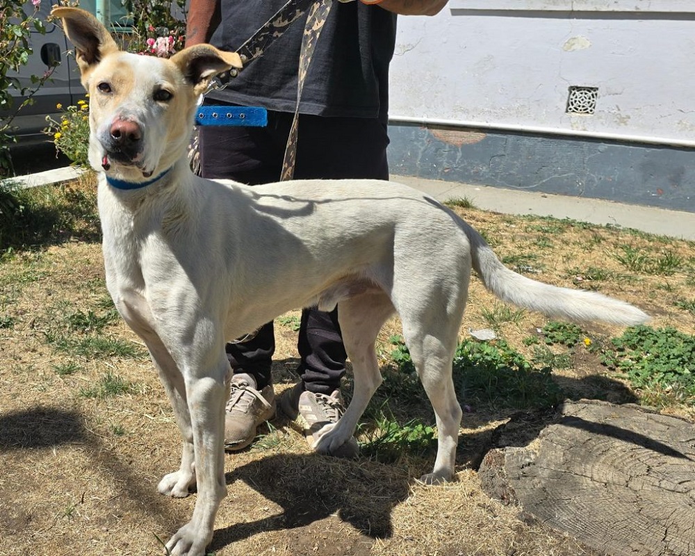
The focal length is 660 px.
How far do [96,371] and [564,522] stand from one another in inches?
95.5

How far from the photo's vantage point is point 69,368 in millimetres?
3467

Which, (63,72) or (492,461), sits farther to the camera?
(63,72)

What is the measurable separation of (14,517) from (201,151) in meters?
1.67

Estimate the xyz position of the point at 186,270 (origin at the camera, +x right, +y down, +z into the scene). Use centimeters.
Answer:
(-52, -3, 212)

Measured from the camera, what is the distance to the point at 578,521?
7.67 feet

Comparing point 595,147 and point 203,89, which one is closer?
point 203,89

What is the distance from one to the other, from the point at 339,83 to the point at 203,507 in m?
1.78

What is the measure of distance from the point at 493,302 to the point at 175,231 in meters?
3.02

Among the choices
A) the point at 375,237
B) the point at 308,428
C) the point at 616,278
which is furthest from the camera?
the point at 616,278

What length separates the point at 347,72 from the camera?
2.86 m

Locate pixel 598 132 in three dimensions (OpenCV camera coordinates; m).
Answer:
(2.86, -1.66, 7.52)

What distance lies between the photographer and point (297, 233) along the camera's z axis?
2.44 metres

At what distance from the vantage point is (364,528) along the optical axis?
2.53 metres

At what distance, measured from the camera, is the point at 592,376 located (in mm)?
3746

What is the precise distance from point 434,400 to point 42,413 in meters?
1.85

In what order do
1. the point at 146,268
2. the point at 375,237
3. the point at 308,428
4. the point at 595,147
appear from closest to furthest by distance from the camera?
the point at 146,268, the point at 375,237, the point at 308,428, the point at 595,147

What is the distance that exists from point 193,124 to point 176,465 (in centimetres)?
149

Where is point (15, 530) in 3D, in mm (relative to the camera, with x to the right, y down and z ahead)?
(-1198, 912, 2385)

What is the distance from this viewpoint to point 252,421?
3.02 metres

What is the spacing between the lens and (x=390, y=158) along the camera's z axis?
347 inches

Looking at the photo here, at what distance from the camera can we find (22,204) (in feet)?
17.5

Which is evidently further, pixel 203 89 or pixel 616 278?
pixel 616 278
